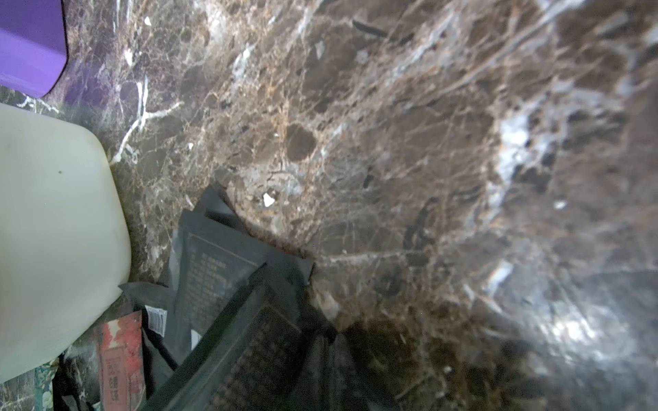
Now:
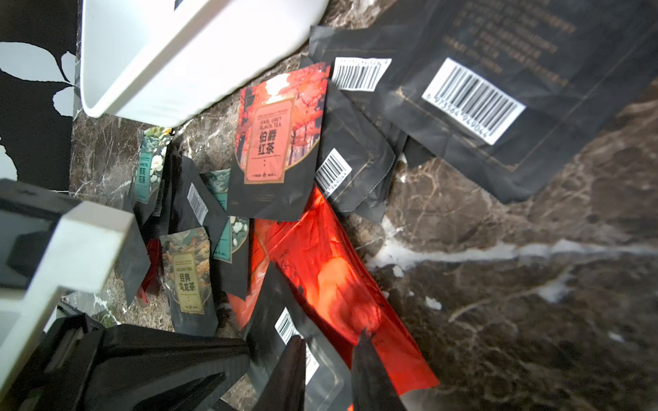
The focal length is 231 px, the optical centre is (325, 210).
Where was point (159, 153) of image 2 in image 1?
[47, 389]
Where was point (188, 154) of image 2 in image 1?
[78, 376]
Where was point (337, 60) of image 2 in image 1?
[147, 306]
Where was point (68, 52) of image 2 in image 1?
out of view
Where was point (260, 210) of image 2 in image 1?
out of view
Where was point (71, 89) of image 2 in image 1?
out of view
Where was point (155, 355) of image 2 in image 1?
out of view
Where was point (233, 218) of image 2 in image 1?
out of view
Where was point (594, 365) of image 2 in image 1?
out of view
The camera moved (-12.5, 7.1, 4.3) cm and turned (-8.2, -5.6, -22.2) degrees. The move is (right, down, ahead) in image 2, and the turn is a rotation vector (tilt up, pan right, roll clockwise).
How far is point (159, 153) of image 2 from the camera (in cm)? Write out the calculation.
In image 1: (47, 389)
Lens distortion: small, but non-square pixels can throw off triangulation
Estimated depth: about 22.6 cm
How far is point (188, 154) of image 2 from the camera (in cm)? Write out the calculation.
In image 1: (78, 376)
Lens distortion: small, but non-square pixels can throw off triangulation
Estimated depth: about 22.5 cm
